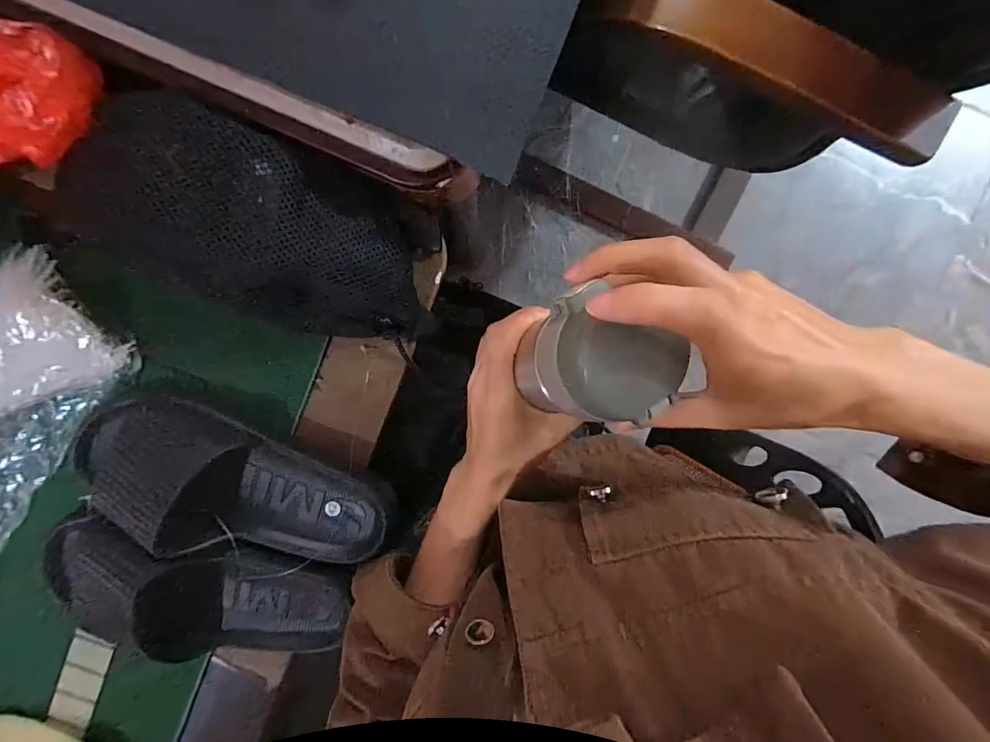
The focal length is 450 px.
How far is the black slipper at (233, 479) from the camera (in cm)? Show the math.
Opposite edges: (83, 433), (366, 560)
Real span across the view ≈ 25.4 cm
Span in the image = √((366 − 83)² + (560 − 433)²) = 310 px
Depth = focal length × real span / span in the image = 450 × 25.4 / 310 = 36.9 cm
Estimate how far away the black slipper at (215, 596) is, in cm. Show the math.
Opposite edges: (44, 568), (343, 631)
Real span across the view ≈ 26.3 cm
Span in the image = √((343 − 44)² + (631 − 568)²) = 306 px
Depth = focal length × real span / span in the image = 450 × 26.3 / 306 = 38.7 cm
